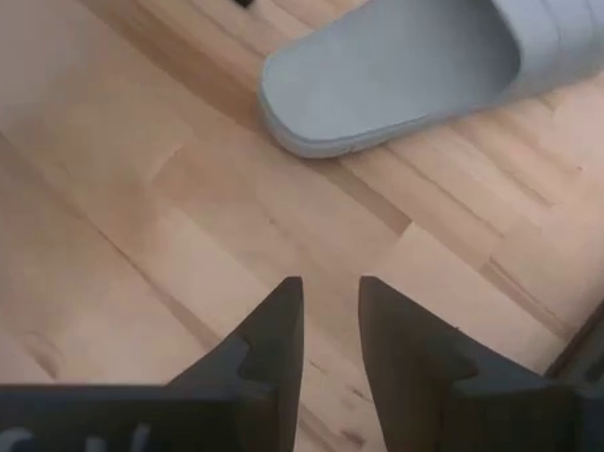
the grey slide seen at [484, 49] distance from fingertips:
0.207 m
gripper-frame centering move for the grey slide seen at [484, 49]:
right by 0.100 m; up by 0.060 m
